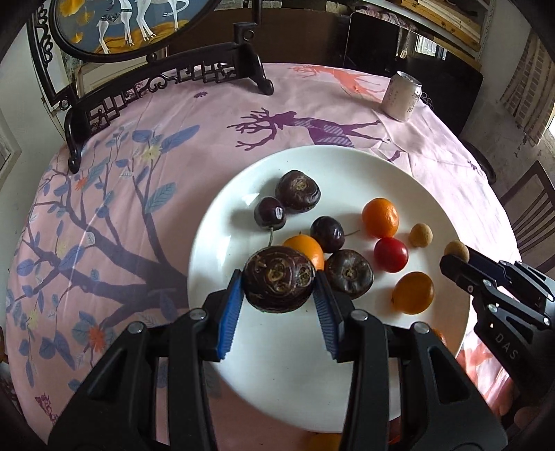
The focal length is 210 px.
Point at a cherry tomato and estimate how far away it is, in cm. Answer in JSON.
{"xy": [390, 252], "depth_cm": 15.8}
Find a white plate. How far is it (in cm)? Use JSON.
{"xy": [278, 364], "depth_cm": 12.9}
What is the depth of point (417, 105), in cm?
37.8
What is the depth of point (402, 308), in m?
0.140
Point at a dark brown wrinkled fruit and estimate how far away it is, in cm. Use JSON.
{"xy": [278, 276], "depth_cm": 10.8}
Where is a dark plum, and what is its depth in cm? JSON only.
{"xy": [326, 229], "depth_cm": 16.3}
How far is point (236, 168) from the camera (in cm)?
22.3
